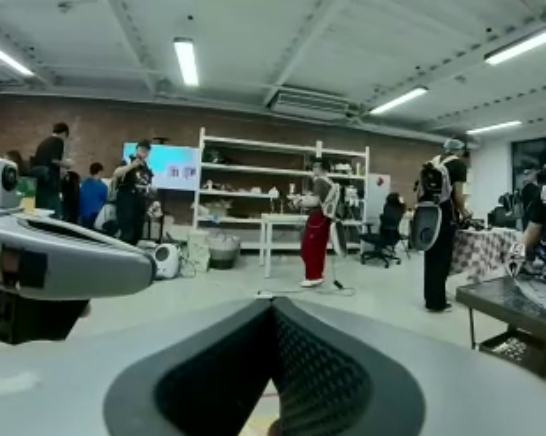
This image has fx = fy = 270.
Answer this for the image: the spot at pixel <251, 244> closer to the camera than the spot at pixel <151, 13>? Reply YES or NO.

NO

Which is further off, the spot at pixel <216, 122> or the spot at pixel <57, 244>?

spot at pixel <216, 122>

If I'm looking through this camera, how far away is the spot at pixel <306, 94>, in centimetres?

401

